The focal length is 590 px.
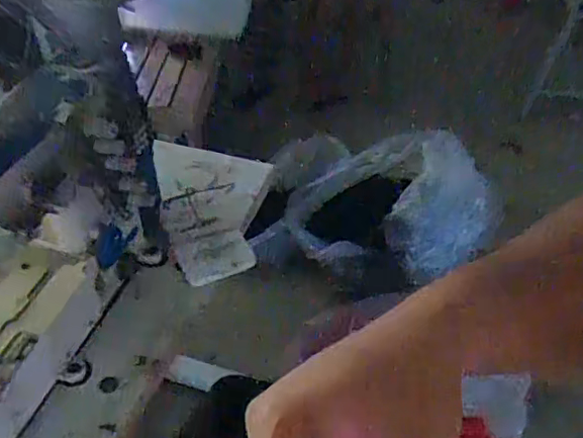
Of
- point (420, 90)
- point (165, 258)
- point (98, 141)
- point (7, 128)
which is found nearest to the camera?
point (7, 128)

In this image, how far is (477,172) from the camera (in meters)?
1.593

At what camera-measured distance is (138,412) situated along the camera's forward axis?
2.556 feet

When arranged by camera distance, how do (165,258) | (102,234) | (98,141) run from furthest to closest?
(165,258) > (102,234) > (98,141)

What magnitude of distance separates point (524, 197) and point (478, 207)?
0.149 meters

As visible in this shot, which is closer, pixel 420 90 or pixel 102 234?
pixel 102 234

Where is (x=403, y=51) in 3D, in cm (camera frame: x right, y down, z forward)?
(27.4, -41.1, 148.4)

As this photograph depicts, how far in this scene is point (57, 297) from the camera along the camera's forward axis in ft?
2.532

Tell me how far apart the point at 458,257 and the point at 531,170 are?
0.986ft

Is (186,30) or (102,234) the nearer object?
(102,234)

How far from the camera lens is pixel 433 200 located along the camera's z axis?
1.596 meters

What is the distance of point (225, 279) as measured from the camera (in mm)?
903

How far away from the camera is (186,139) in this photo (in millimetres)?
1899

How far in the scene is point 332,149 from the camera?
6.004ft

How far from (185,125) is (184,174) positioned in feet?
2.685

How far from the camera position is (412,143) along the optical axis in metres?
1.764

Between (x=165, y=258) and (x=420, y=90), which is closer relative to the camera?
(x=165, y=258)

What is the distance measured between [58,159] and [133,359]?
0.991 ft

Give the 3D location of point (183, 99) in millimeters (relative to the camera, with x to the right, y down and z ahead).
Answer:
(-323, -353, 1748)

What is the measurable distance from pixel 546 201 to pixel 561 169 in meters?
0.199

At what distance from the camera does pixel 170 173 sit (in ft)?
3.487

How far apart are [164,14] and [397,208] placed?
0.887 meters

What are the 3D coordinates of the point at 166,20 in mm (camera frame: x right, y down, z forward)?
(-375, -588, 1757)
